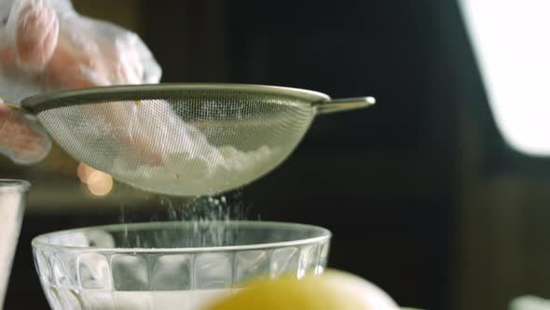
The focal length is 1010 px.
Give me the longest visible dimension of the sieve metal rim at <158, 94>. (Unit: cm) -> Approximately 17.5 centimeters.
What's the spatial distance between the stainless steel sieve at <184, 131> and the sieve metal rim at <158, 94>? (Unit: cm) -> I'd say 4.2 centimeters.
